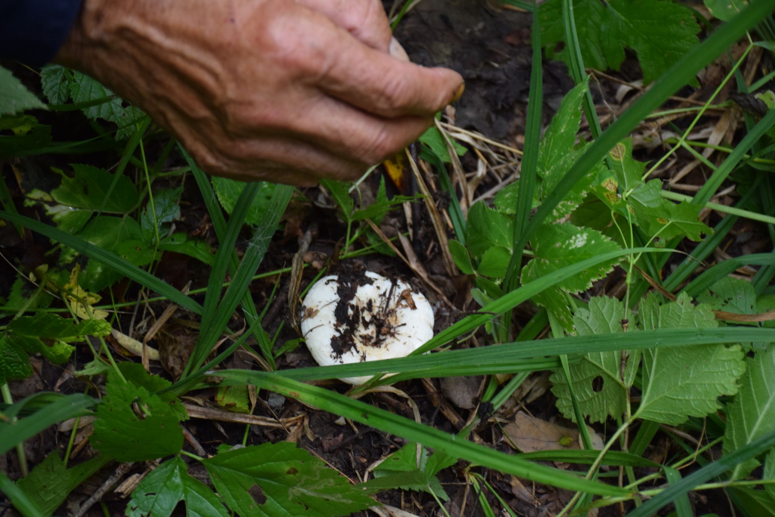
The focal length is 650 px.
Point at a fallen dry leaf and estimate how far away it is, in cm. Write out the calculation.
Pixel: (544, 435)
Opposite edges: (503, 430), (602, 442)
Size in the image = sqrt((602 - 503)^2 + (442 - 430)^2) = 100 px
Real size: about 5.5 cm
Distance from the camera = focal length * real size / size in the image = 650 * 5.5 / 100 = 35.8 cm
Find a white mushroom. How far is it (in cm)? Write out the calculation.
Pixel: (364, 319)
Opposite edges: (302, 322), (432, 316)
Size in the image = sqrt((432 - 302)^2 + (322 - 316)^2) = 130 px
Real size: about 7.2 cm
Distance from the camera = focal length * real size / size in the image = 650 * 7.2 / 130 = 36.0 cm
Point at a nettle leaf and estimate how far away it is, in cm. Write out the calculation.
Pixel: (556, 160)
Opposite edges: (534, 207), (587, 81)
Size in the image = sqrt((587 - 534)^2 + (207 - 81)^2) = 137 px
Real size: about 6.9 cm
Distance from the camera = focal length * real size / size in the image = 650 * 6.9 / 137 = 32.7 cm
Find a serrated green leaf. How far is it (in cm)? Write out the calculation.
Pixel: (685, 366)
Opposite edges: (679, 295), (688, 417)
Size in the image = sqrt((688 - 679)^2 + (417 - 295)^2) = 122 px
Real size: about 6.0 cm
Distance from the camera = focal length * real size / size in the image = 650 * 6.0 / 122 = 32.0 cm
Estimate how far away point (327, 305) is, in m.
0.354
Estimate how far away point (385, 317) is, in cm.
36.1
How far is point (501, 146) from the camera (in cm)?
43.5
